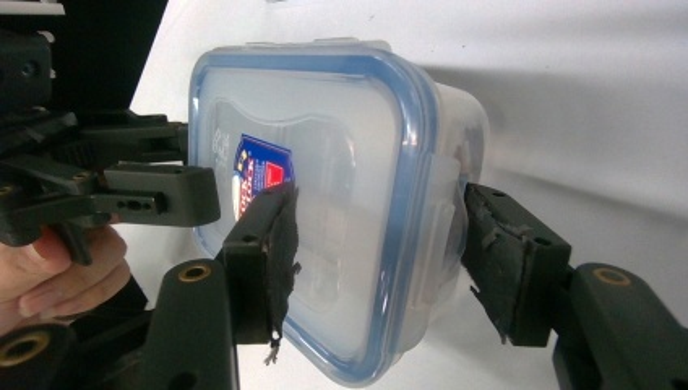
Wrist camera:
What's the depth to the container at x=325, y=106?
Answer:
86 millimeters
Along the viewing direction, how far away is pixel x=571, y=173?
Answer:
112 millimeters
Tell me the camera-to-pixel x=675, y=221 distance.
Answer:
94 millimeters
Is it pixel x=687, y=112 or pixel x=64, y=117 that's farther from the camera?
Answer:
pixel x=64, y=117
